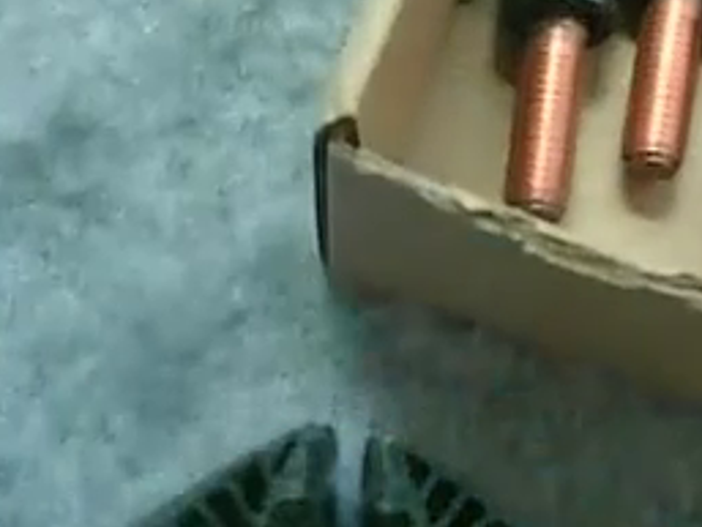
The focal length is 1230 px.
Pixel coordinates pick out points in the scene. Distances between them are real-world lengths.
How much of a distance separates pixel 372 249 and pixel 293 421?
29 mm

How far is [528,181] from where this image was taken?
0.581 ft

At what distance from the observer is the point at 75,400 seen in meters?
0.17

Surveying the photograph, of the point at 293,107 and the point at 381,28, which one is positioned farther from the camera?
the point at 293,107

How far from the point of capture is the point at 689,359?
156 mm

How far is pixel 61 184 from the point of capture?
0.609ft

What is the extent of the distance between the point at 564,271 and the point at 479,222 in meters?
0.01

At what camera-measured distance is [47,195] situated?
0.607ft

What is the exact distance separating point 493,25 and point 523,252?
0.07 m

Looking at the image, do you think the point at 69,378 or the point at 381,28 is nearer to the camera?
the point at 381,28

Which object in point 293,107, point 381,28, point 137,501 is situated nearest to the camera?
point 381,28

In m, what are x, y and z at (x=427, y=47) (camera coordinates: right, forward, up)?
(0.011, 0.176, 0.031)

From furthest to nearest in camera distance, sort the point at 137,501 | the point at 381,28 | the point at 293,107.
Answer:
the point at 293,107, the point at 137,501, the point at 381,28

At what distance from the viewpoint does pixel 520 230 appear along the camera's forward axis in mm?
133

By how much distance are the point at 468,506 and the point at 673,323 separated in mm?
40

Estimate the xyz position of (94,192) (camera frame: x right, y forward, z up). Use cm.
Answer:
(-3.8, 18.5, 1.1)

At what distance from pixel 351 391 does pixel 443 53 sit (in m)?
0.06

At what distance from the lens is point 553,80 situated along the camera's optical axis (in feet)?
0.59

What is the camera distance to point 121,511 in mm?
170

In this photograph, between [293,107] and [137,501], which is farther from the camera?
[293,107]

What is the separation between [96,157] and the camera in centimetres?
18.7

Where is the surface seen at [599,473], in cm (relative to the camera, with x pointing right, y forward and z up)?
(3.5, 17.3, -3.0)

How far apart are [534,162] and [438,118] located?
0.066 ft
